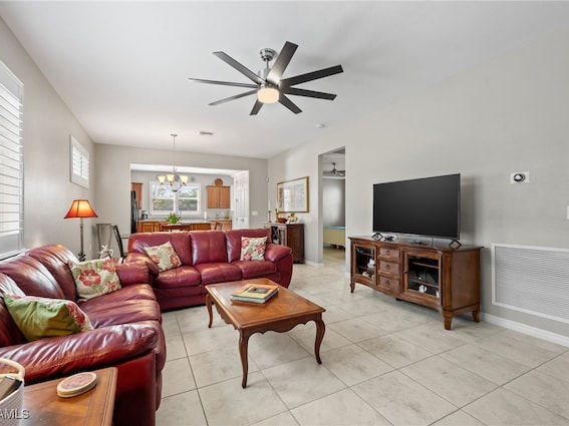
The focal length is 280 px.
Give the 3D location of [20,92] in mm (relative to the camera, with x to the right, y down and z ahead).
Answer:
(-2349, -1071, 2456)

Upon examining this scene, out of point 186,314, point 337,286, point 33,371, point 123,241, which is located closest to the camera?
point 33,371

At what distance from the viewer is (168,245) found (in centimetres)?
374

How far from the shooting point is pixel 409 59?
2873 mm

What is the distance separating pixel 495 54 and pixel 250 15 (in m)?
2.47

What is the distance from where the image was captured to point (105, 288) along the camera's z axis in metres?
2.58

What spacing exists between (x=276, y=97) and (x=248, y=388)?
245 cm

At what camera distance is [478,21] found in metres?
2.33

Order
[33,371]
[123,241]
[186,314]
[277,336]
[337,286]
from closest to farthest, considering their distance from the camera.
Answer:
[33,371] → [277,336] → [186,314] → [337,286] → [123,241]

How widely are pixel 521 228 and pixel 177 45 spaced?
370 cm

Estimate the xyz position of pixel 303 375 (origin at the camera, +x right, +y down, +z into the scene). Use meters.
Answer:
(0.14, 1.18, 2.03)

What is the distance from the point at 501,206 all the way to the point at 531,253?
50cm

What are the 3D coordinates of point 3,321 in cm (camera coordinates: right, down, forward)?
(-132, 51, 130)

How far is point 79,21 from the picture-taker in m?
2.26

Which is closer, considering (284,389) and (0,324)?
(0,324)

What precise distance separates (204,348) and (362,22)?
3.05m

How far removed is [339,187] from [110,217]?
6.71m

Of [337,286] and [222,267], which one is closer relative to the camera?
[222,267]

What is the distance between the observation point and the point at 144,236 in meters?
3.82

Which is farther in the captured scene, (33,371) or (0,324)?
(0,324)

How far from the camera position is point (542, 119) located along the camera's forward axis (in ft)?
8.50

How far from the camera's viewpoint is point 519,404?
1.74 m

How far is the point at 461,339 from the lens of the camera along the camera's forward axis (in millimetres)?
2609
